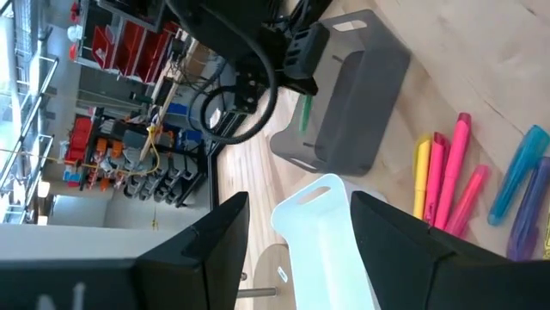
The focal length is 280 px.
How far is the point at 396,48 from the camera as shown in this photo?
330 millimetres

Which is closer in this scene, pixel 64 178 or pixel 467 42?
pixel 467 42

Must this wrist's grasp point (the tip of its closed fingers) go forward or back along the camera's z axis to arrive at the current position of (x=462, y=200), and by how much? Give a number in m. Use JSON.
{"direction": "forward", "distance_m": 0.148}

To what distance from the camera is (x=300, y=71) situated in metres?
0.271

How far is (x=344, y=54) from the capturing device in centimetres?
44.3

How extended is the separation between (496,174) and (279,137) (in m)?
0.263

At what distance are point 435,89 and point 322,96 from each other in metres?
0.194

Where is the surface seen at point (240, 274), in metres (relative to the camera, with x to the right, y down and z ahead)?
(-0.012, 0.038, 0.091)

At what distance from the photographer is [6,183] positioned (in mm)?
3622

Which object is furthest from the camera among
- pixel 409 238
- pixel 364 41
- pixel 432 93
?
pixel 364 41

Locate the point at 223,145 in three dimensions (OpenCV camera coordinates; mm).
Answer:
(-156, -33, 800)

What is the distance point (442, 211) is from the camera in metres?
0.269

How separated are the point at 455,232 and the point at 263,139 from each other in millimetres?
425

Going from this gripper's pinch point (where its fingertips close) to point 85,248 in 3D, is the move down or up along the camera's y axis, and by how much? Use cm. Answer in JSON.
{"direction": "down", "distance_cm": 6.9}

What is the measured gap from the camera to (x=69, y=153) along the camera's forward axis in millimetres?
2548

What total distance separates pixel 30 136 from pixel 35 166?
42.7 centimetres

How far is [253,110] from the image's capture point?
0.312 meters

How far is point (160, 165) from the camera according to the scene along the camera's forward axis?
9.846ft

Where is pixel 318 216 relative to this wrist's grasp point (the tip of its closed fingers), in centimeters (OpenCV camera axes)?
(4.9, 6.6, 29.4)

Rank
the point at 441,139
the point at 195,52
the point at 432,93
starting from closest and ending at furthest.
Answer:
the point at 441,139 → the point at 432,93 → the point at 195,52

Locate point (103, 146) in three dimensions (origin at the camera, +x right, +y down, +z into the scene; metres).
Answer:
(-1.660, -0.103, 2.638)

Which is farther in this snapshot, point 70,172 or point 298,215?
point 70,172

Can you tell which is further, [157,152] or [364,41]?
[157,152]

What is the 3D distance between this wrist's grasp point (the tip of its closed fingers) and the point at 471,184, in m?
0.224

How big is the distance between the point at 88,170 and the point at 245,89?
309.8 centimetres

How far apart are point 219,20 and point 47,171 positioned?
4.447 meters

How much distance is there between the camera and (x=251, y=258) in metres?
0.558
